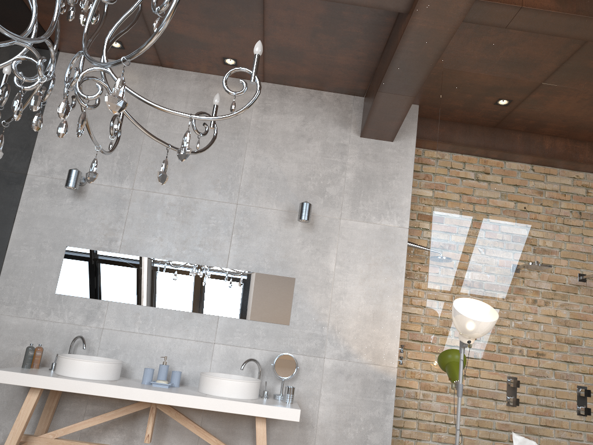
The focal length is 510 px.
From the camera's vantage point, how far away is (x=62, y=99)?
4.36 m

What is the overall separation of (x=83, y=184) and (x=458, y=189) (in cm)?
295

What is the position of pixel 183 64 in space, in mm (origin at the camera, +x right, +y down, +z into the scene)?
(-967, -1353, 4386)

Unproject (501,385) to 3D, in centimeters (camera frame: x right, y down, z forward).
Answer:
(137, 109, 343)

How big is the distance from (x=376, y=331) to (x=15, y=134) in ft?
10.5

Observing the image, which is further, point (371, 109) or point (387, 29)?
point (371, 109)

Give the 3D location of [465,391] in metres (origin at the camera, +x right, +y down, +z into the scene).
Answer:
(1.12, 1.12, 3.40)

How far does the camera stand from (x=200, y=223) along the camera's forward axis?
419 centimetres

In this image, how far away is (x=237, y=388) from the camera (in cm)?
349

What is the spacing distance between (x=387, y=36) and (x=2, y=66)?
8.34 ft

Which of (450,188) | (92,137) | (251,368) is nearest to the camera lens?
(92,137)

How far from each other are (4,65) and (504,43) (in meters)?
3.07

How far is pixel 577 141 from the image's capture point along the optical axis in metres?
3.87

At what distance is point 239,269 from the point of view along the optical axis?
13.5 feet

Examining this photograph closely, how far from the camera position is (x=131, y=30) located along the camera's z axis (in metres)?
3.99

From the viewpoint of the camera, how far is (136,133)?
4.33m

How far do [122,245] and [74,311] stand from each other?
24.2 inches

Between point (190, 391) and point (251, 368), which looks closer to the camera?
point (190, 391)

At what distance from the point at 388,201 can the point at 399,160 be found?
0.39 meters

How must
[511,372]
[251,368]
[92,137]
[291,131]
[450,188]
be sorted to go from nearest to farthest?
[92,137]
[511,372]
[450,188]
[251,368]
[291,131]

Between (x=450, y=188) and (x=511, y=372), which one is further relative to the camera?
(x=450, y=188)

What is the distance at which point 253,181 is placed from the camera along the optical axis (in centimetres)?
430

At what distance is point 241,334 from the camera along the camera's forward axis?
4016mm
